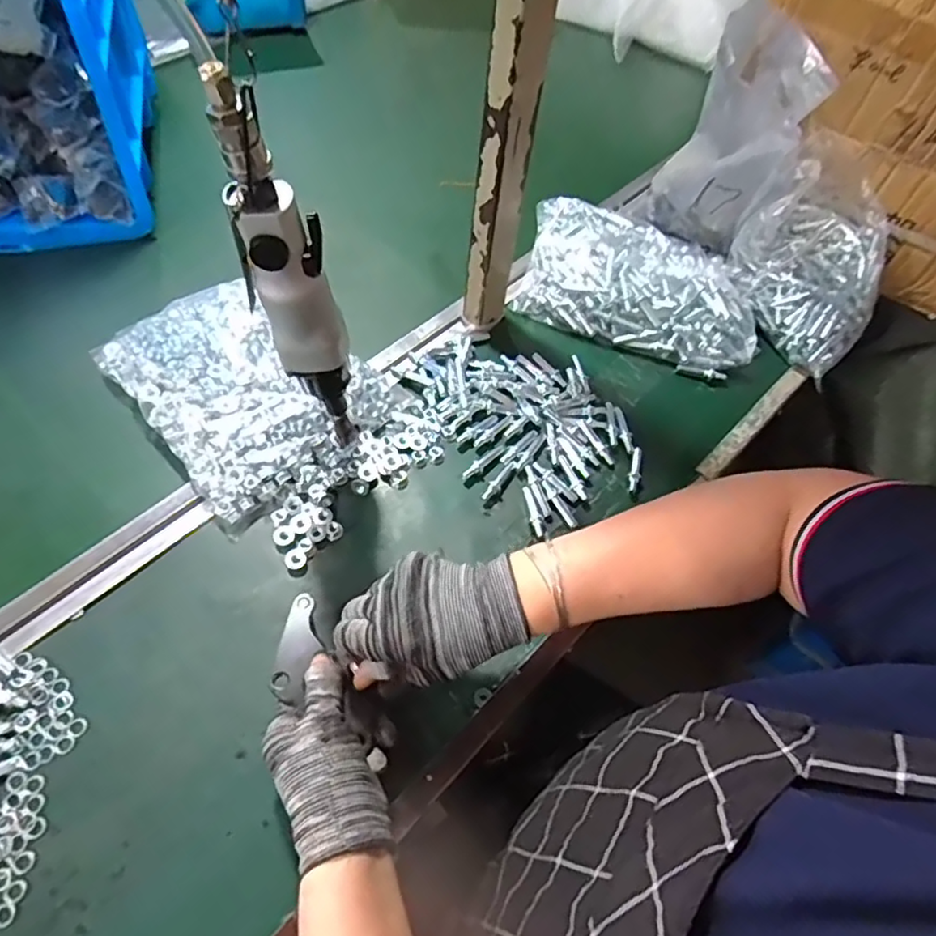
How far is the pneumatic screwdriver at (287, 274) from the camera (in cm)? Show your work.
Edges: (249, 84), (341, 446)
Actual size parallel to the image plane ≈ 25.2 cm
Size in pixels = √((341 − 249)² + (446 − 84)²) = 374 px
Focal length ≈ 620 px
Depth = focal length × actual size ÷ size in pixels = 620 × 25.2 ÷ 374 = 41.8 cm
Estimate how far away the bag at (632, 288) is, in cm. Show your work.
Edges: (530, 253), (755, 329)
Actual size parallel to the image plane ≈ 26.0 cm
Size in pixels = √((755 − 530)² + (329 − 253)²) = 237 px
Depth = focal length × actual size ÷ size in pixels = 620 × 26.0 ÷ 237 = 68.0 cm
